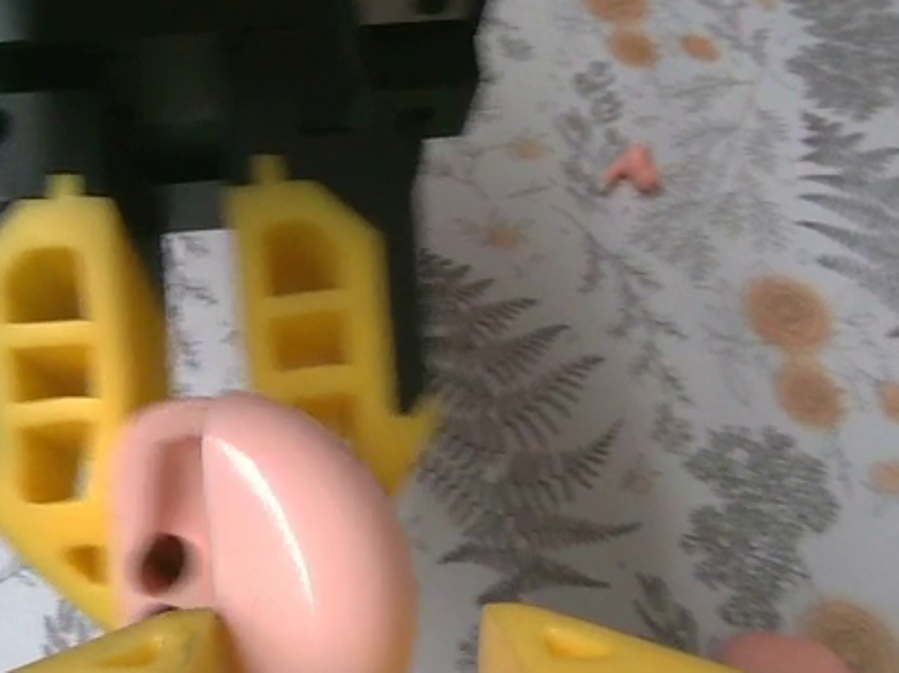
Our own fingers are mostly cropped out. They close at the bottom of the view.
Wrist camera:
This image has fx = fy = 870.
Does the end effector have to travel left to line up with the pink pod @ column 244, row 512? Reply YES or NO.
YES.

